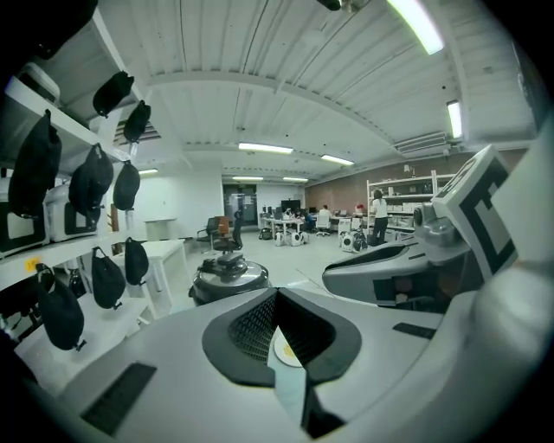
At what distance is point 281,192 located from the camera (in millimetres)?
5578

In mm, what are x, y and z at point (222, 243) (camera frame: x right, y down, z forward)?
(-1074, 399, 2559)

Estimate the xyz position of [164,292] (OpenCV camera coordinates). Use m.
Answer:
(-1.042, 0.642, 0.932)

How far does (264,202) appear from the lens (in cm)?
537.0

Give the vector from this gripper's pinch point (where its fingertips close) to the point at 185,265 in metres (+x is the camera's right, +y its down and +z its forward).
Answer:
(-1.322, 0.550, 1.545)

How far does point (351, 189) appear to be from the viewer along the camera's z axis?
4.555 m

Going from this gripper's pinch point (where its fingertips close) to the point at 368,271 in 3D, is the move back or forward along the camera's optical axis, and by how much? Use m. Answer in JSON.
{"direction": "back", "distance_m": 0.024}

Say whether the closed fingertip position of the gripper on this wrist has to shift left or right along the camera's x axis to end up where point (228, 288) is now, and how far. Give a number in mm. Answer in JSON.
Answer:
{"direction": "left", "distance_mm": 129}

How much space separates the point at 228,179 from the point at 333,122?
420.9 cm

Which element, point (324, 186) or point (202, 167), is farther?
point (324, 186)

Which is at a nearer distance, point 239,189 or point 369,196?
point 369,196

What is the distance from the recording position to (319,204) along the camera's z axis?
5608mm

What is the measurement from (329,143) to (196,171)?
4198 mm

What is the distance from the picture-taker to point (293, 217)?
471.9 cm

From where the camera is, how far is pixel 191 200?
380.5 centimetres

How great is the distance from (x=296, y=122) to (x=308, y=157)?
5.619ft

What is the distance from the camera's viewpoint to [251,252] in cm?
344.4

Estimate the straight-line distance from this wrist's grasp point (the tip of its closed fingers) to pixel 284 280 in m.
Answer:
2.057

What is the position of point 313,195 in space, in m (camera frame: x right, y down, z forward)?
(1.708, -1.257, 5.618)

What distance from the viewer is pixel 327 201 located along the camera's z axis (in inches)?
216.54

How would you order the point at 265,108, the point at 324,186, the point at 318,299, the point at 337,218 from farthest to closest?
the point at 324,186 → the point at 337,218 → the point at 265,108 → the point at 318,299

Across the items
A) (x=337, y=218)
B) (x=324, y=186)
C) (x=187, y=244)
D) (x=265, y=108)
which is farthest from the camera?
(x=324, y=186)

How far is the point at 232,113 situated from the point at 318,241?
4065 mm

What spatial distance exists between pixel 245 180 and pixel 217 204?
1679mm

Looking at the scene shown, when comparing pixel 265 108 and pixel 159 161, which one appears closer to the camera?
pixel 265 108

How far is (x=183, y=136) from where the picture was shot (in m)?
2.295

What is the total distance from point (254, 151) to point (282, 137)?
30.64 inches
